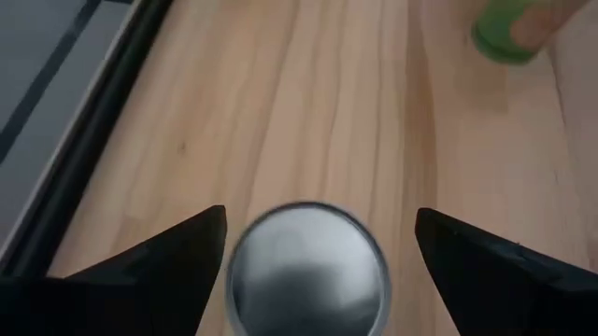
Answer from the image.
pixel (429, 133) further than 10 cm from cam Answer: Yes.
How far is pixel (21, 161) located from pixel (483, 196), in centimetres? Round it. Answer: 36 cm.
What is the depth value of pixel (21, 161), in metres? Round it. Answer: 0.23 m.
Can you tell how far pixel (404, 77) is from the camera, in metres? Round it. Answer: 0.28 m.
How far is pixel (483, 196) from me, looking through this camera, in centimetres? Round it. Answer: 24 cm.
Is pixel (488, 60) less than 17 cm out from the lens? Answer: No.
